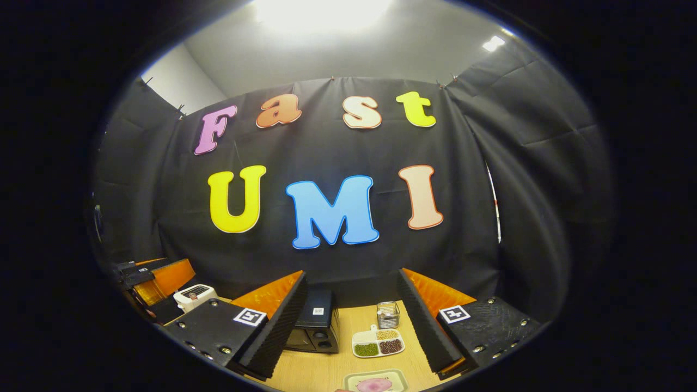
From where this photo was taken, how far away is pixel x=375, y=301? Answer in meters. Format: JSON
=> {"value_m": 0.64}
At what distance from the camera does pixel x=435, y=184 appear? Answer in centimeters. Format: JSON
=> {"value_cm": 67}
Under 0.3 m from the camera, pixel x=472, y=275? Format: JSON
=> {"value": false}
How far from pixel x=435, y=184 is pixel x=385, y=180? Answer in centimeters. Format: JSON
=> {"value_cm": 22}
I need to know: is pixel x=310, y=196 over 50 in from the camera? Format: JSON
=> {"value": false}
